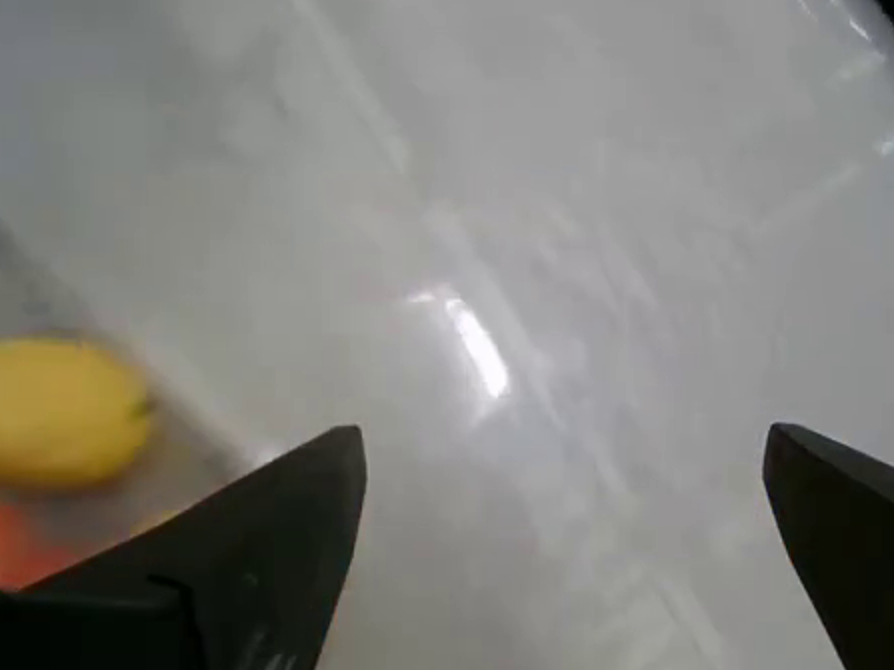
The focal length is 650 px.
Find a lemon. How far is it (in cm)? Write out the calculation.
Position in the image: (31, 407)
Edges: (23, 491), (36, 336)
Size in pixels = sqrt((36 - 23)^2 + (491 - 336)^2) = 156 px
Physical size: about 5.0 cm
Depth = focal length * physical size / size in pixels = 650 * 5.0 / 156 = 20.8 cm
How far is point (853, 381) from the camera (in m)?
0.299
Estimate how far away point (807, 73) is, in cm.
34.3
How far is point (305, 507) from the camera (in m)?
0.082
